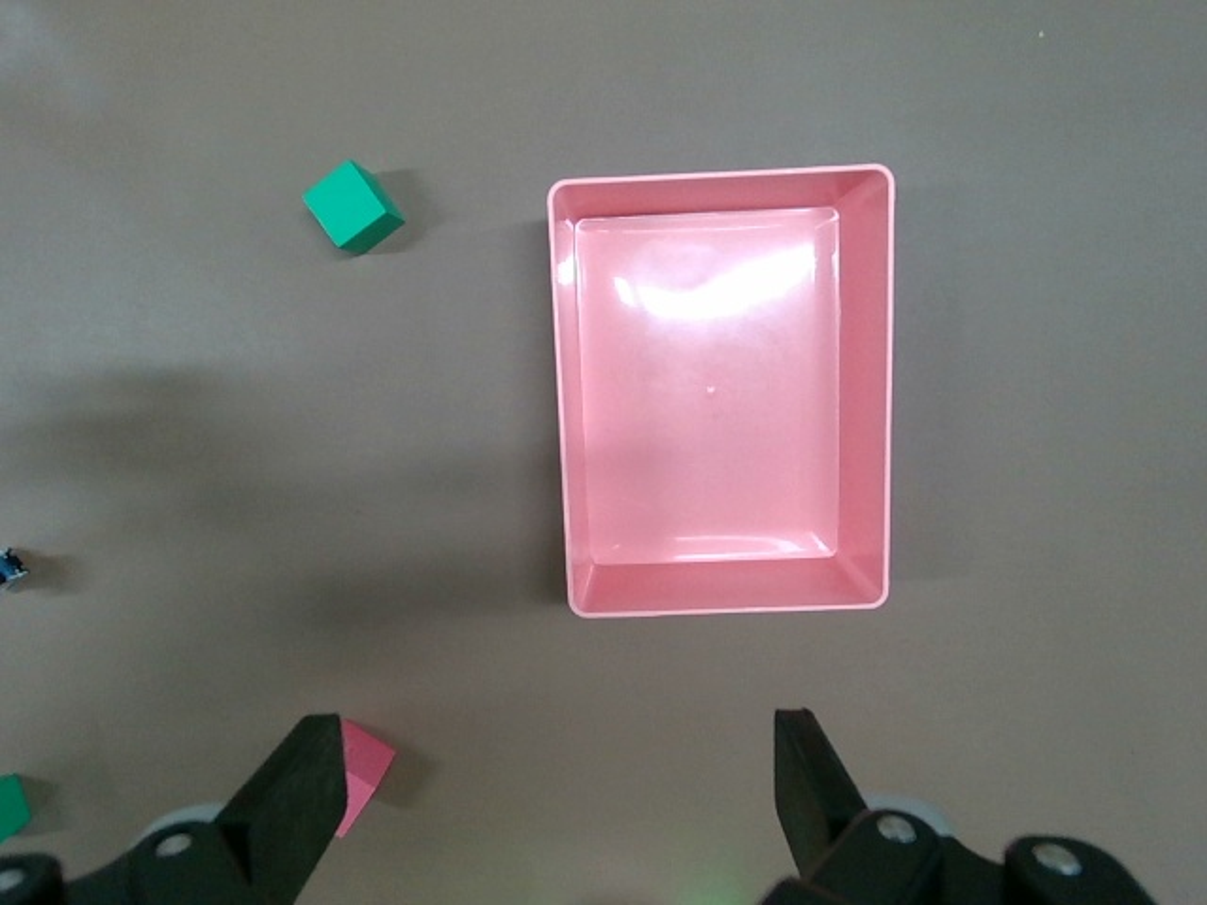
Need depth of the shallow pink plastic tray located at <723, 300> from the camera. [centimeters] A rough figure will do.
~61 cm
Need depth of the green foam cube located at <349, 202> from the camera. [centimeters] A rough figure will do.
~56 cm
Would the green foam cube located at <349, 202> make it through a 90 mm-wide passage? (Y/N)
Y
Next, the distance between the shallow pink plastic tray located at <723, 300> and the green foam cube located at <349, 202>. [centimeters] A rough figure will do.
~31 cm
